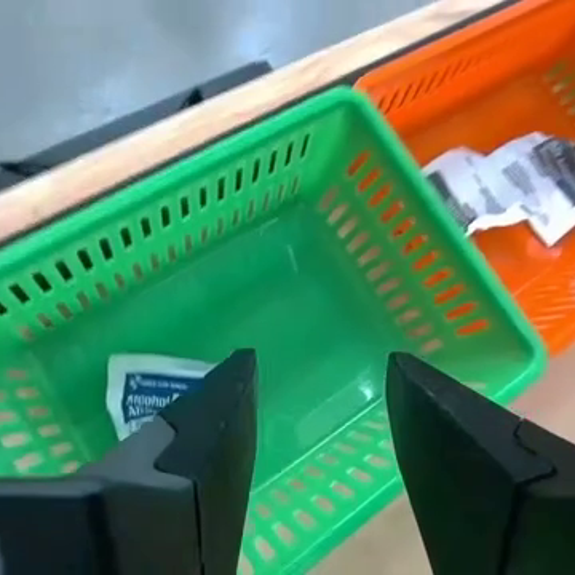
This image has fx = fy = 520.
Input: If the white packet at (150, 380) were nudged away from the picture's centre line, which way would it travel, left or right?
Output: left
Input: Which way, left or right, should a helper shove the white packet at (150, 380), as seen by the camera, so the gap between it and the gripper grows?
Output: left
